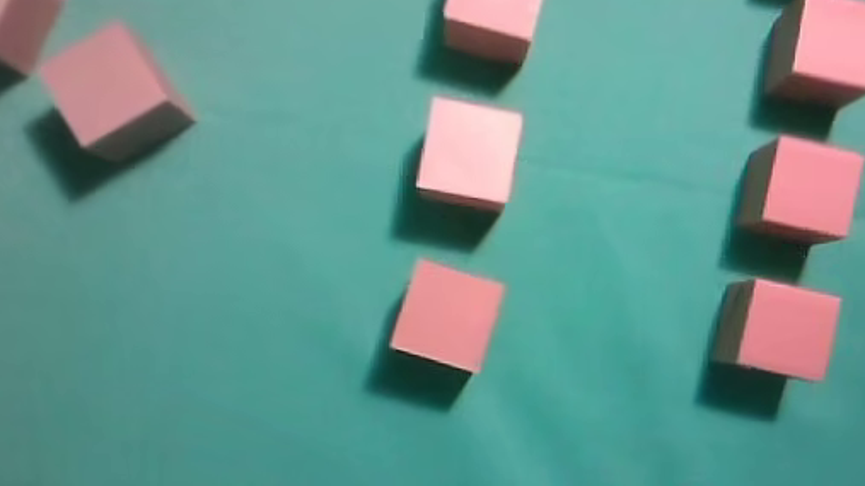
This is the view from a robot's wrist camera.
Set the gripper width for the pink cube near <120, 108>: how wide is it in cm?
3.2 centimeters
